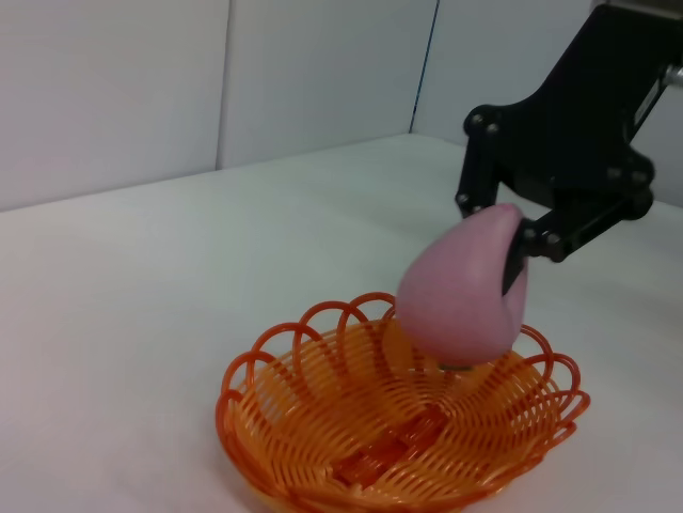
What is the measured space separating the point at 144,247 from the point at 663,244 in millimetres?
459

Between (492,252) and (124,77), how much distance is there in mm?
347

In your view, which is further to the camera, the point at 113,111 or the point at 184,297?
the point at 113,111

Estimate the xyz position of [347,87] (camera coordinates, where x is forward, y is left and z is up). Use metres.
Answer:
(0.713, -0.014, 0.189)

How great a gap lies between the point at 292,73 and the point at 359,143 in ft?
0.56

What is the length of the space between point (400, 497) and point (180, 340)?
0.14m

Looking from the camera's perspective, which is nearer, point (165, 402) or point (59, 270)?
point (165, 402)

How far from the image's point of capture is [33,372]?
295mm

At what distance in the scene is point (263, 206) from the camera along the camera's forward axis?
0.54m

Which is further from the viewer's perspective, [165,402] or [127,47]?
[127,47]

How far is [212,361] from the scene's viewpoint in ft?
1.06

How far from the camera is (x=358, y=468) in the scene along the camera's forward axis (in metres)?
0.26

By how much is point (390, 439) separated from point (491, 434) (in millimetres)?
45

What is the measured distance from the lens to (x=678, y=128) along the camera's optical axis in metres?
0.72

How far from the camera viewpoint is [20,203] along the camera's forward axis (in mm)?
456

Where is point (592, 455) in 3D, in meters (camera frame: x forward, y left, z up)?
(0.301, -0.119, -0.090)

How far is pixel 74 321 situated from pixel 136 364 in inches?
2.03

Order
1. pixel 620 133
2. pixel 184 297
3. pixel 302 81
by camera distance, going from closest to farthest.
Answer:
1. pixel 620 133
2. pixel 184 297
3. pixel 302 81

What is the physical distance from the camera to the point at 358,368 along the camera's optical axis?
30.6 centimetres

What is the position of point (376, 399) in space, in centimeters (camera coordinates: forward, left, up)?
(30.1, -1.9, -6.5)

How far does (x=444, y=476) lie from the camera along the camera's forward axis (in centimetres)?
26.3

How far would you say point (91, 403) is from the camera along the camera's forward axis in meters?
0.28

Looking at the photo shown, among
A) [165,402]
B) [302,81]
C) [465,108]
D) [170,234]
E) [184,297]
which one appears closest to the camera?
[165,402]
